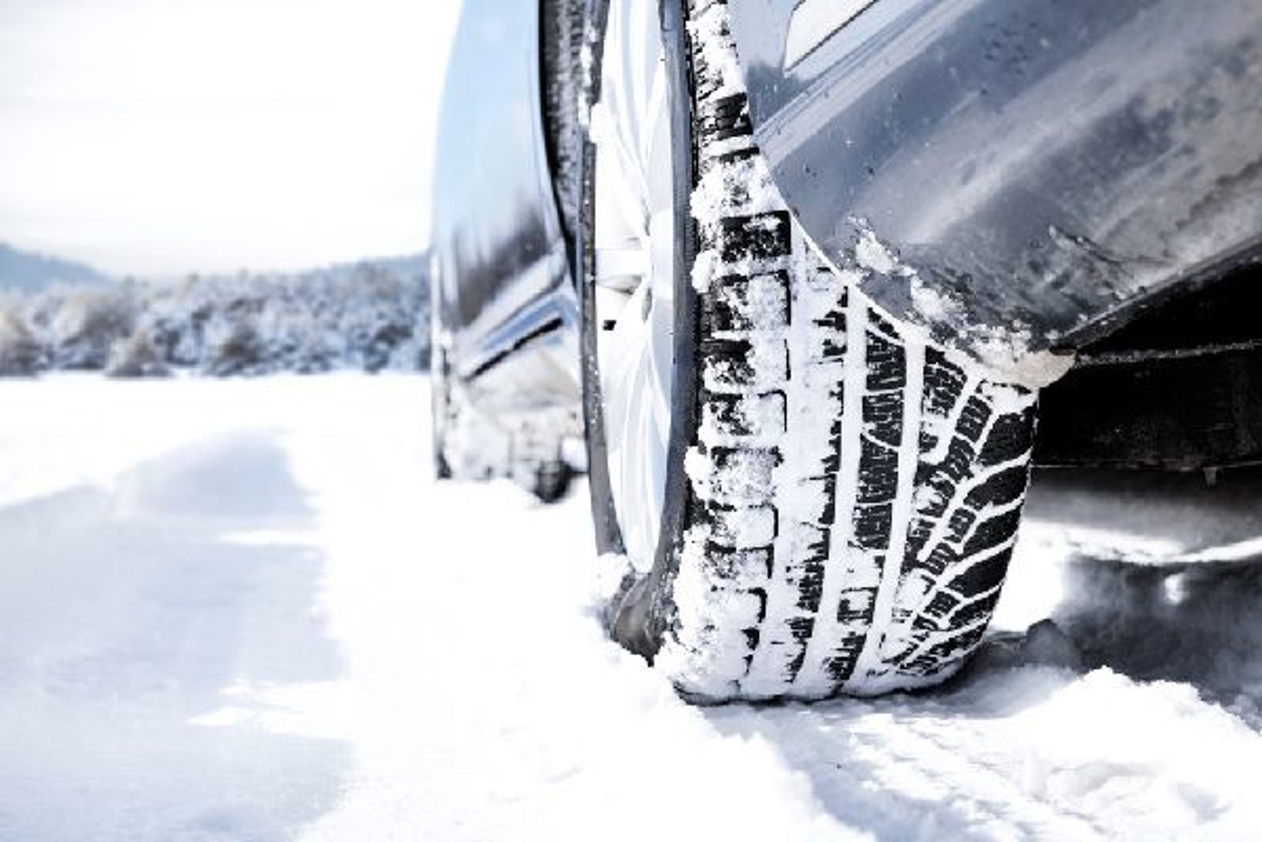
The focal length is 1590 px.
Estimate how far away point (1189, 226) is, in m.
0.549
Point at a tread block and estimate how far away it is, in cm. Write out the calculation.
Location: (745, 304)
Opposite edges: (701, 314), (787, 293)
Apparent size = √((787 − 701)² + (314 − 293)²) = 89 px
Real size ≈ 4.2 cm
Distance from the camera = focal length × real size / apparent size = 1590 × 4.2 / 89 = 75.0 cm
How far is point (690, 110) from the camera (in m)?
0.777
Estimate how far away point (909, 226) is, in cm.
62.2
